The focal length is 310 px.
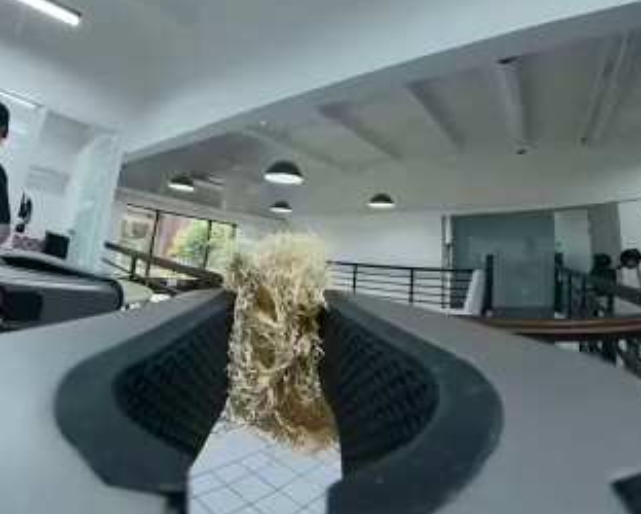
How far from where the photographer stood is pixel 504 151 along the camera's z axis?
5.970m

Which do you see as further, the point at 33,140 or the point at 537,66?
the point at 537,66

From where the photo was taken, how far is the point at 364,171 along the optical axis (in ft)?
24.623

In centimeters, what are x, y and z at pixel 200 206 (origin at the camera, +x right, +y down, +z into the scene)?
(-256.2, -97.9, 631.2)

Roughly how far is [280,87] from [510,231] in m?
6.496

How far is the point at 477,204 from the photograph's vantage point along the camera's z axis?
20.966ft

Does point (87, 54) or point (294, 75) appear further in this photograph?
point (87, 54)

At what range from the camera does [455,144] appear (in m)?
6.161

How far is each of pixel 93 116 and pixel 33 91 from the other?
0.761 metres

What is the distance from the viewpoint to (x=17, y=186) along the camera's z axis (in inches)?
94.98

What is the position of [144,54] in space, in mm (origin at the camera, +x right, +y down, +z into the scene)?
(-2386, -2567, 3122)

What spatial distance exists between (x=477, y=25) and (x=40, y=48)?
4.226 meters

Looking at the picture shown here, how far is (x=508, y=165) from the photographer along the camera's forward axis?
19.555 ft

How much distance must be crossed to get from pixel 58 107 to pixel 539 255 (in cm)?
862.2

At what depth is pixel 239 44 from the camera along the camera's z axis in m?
2.142

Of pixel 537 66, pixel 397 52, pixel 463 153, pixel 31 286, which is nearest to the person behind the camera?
pixel 31 286

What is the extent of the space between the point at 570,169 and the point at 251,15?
648.9 cm

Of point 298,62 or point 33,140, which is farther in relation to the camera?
point 33,140

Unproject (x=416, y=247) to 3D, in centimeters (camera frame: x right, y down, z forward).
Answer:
(210.7, -14.6, 695.4)

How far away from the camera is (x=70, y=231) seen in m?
3.786

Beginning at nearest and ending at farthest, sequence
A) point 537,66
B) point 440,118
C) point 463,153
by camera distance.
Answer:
point 537,66, point 440,118, point 463,153

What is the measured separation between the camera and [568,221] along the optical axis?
5676 millimetres

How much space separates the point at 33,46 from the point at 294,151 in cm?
507.9
